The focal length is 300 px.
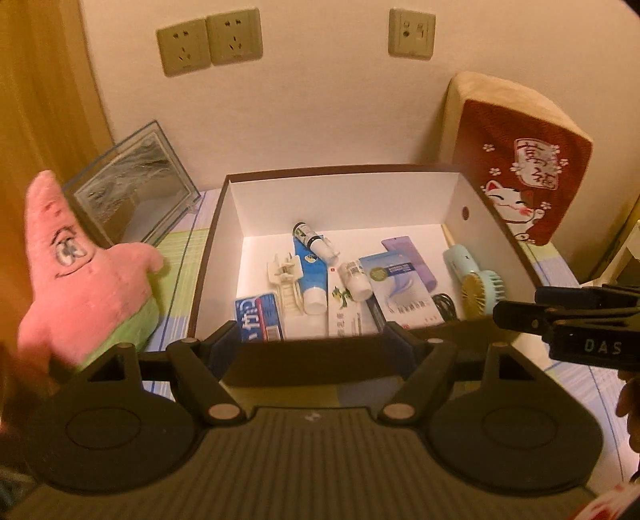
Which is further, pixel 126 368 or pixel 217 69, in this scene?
pixel 217 69

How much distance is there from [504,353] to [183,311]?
382 mm

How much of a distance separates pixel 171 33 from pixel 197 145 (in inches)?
8.55

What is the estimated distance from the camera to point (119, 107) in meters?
0.405

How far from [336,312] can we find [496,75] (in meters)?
0.553

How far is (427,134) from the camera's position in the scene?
1.745ft

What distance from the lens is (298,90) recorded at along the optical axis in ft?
1.482

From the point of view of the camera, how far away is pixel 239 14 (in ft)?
1.115

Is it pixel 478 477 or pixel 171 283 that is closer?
pixel 478 477

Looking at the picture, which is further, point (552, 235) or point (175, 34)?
point (552, 235)

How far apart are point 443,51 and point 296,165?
1.180 feet

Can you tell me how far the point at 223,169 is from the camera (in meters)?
0.538

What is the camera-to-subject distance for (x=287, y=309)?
0.348 meters

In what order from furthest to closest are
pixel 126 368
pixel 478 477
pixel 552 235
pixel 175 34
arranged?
pixel 552 235
pixel 175 34
pixel 126 368
pixel 478 477

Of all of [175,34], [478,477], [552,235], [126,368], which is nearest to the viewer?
[478,477]

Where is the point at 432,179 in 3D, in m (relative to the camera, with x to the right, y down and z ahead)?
(0.174, -0.110, 0.400)

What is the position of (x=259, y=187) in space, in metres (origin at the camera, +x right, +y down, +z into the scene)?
(-0.073, -0.092, 0.396)

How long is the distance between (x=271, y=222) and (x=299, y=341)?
0.851 feet

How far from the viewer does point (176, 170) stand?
1.565 feet

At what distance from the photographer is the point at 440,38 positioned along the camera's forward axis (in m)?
0.389

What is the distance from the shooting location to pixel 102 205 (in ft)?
1.173

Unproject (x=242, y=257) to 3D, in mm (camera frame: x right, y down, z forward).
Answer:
(-104, 4, 437)

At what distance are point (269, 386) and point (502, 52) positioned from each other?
693mm
